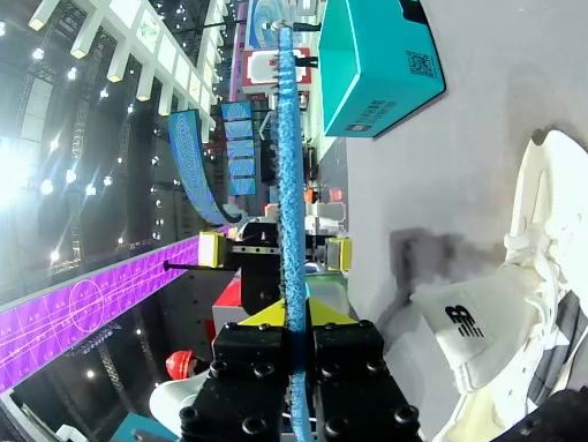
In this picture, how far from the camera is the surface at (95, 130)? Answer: 4.08 m
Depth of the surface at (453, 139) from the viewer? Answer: 0.28 m
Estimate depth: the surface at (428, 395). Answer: 0.31 m
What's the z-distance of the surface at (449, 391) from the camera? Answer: 0.26 m
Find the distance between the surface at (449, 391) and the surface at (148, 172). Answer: 7.71 m
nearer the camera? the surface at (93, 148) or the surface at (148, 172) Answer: The surface at (93, 148)
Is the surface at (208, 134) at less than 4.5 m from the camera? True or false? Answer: False
